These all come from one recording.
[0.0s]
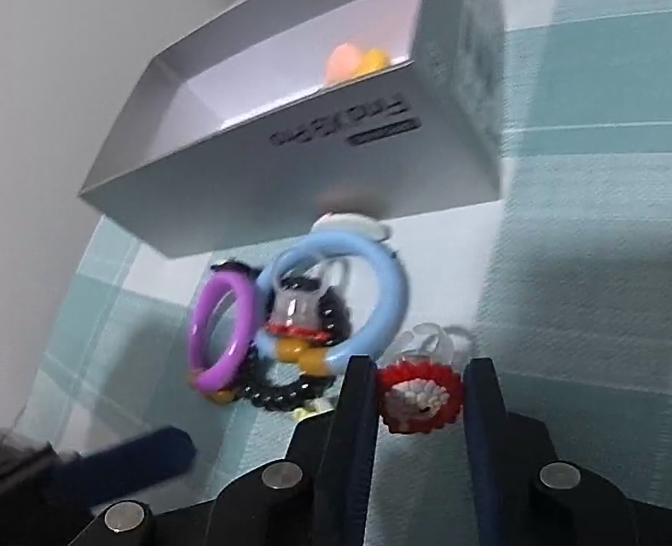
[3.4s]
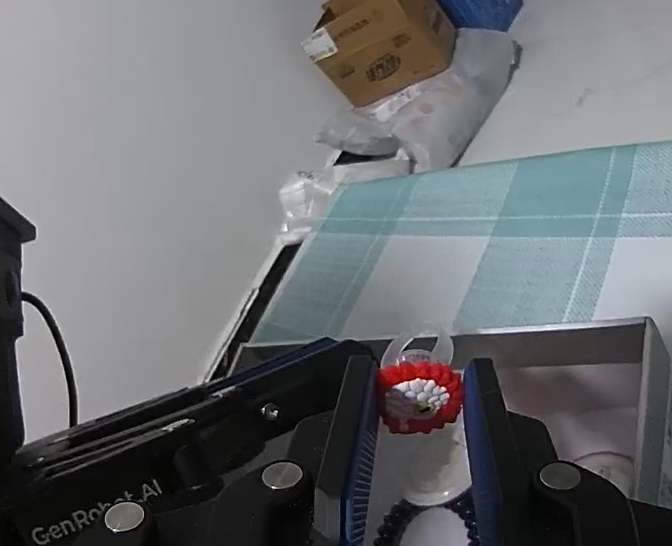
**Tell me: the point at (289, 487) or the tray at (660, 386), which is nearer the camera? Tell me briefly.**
The closer one is the point at (289, 487).

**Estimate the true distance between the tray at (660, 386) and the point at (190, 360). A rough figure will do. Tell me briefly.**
~104 centimeters

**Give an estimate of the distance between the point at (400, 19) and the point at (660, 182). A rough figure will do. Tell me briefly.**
Best guess: 89 centimeters.

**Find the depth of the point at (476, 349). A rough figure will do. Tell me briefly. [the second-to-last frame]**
Approximately 15 centimeters.

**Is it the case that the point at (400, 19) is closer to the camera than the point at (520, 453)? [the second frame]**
no

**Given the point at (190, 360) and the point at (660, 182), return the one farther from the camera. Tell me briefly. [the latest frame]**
The point at (190, 360) is farther.

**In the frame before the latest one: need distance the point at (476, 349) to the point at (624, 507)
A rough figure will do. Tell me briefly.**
approx 8 centimeters

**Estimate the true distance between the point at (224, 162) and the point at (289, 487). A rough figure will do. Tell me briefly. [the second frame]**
~105 centimeters

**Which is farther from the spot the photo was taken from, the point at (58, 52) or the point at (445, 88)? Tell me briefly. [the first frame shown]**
The point at (58, 52), it's more distant.

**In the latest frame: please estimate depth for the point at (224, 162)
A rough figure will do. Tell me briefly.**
About 107 centimeters from the camera.

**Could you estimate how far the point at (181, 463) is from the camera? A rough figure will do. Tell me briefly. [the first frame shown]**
The point at (181, 463) sits about 17 centimeters away.

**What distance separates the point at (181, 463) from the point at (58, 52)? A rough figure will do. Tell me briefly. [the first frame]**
Estimated: 102 centimeters.

